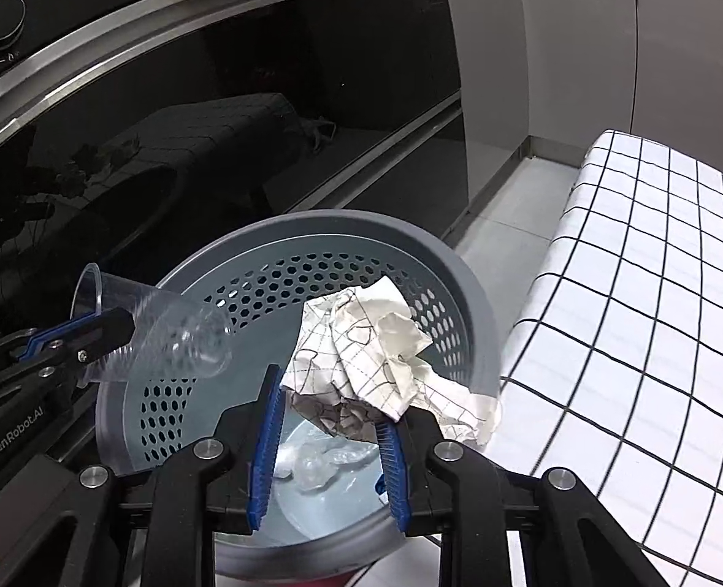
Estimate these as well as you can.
<question>Say how far the surface at x=284, y=189 is from the surface at x=545, y=113. Answer in centimetres. Return JSON.</question>
<answer>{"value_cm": 101.2}</answer>
<question>Say how far the surface at x=584, y=165 is from the surface at x=199, y=263. Answer in centimetres. Return JSON.</question>
<answer>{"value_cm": 40.2}</answer>
<question>Say how far the surface at x=450, y=480 is from the surface at x=633, y=238. Answer in centimetres. Return JSON.</question>
<answer>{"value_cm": 28.8}</answer>
<question>Along the viewing direction, how far away is the surface at x=633, y=238 in centimetres? Return JSON.</question>
<answer>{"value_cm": 25.2}</answer>
<question>Estimate the camera's range to the surface at x=284, y=189. Answer in centimetres. Return JSON.</question>
<answer>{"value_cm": 43.5}</answer>
